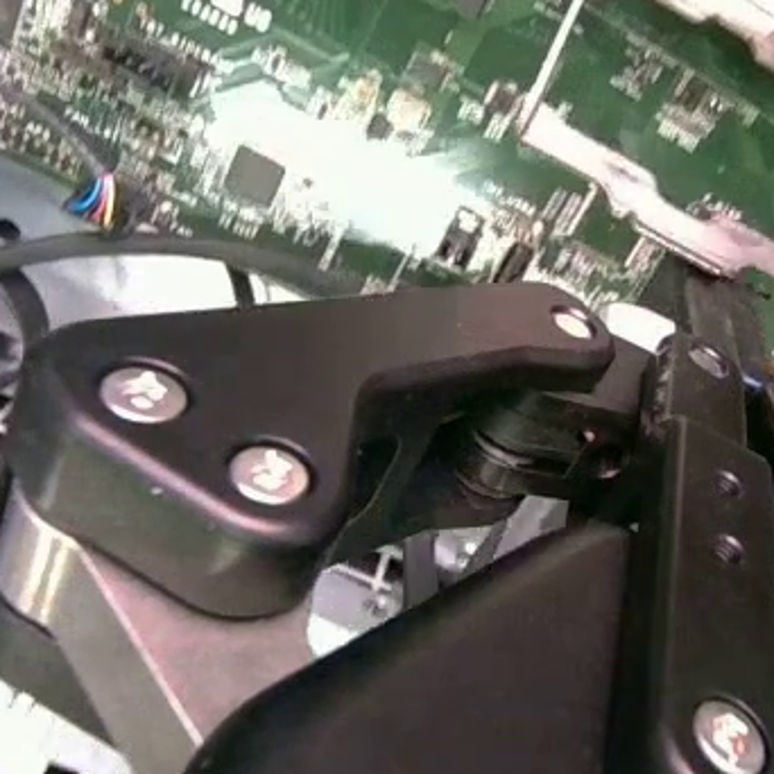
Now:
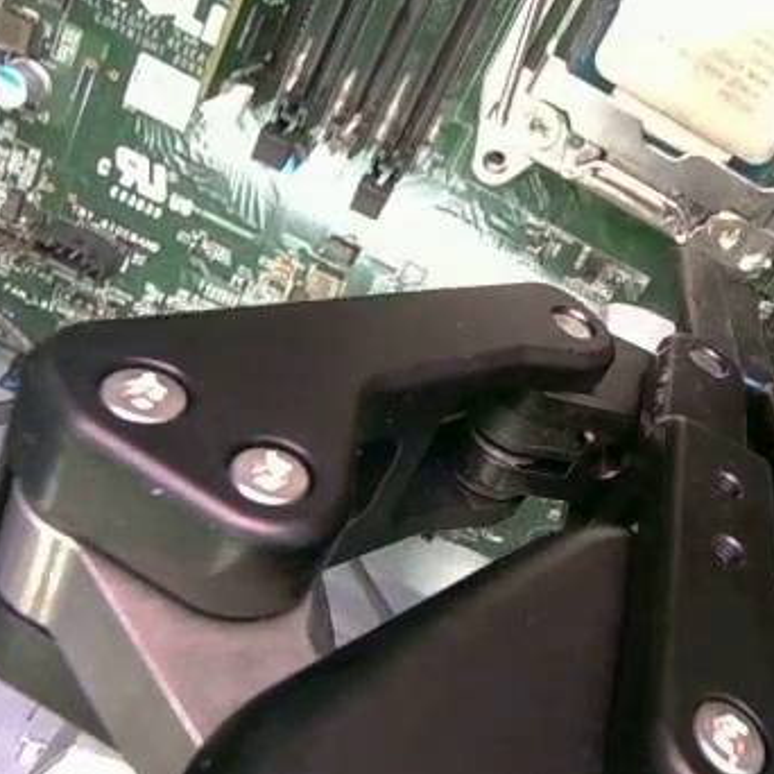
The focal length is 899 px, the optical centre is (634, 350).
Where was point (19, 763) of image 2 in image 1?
hidden
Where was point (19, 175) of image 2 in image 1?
out of view
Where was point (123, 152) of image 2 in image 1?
out of view
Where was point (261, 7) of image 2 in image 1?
out of view
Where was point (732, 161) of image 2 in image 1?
out of view
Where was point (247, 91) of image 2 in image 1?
out of view
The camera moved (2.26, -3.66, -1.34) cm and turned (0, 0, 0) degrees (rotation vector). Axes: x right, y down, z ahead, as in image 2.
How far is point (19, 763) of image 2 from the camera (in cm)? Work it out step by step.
Same point in image 1: hidden, so can't triangulate
Depth: about 19.7 cm
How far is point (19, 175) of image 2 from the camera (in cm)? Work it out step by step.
Same point in image 1: out of view, so can't triangulate
Depth: about 19.3 cm
